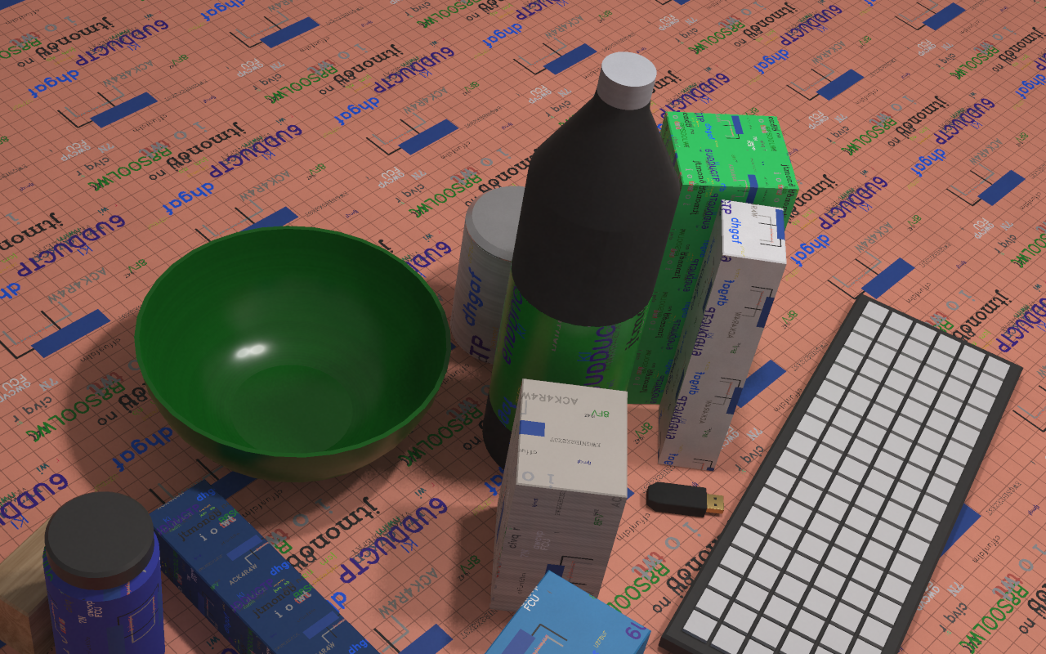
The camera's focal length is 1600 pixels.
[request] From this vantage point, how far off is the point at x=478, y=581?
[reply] about 0.994m
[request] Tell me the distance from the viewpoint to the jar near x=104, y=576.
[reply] about 0.819m
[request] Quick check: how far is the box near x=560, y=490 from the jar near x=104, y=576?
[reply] about 0.249m
